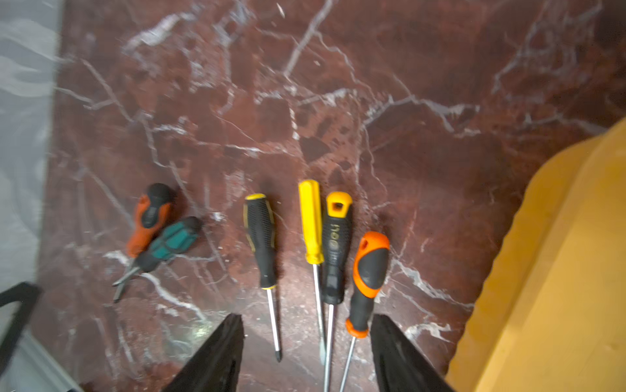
1. I need to know which of the desktop located at x=338, y=102 and the storage box located at x=542, y=271 is farther from the camera.
the desktop
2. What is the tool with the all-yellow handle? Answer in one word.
Screwdriver
3. The desktop located at x=338, y=102 and the storage box located at x=542, y=271: distance?
about 16.3cm
4. Tell which is farther away: point x=486, y=141 or point x=347, y=67.
point x=347, y=67
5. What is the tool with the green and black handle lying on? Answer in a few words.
A reddish-brown marbled surface
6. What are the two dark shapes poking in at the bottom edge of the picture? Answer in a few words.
The gripper's fingers
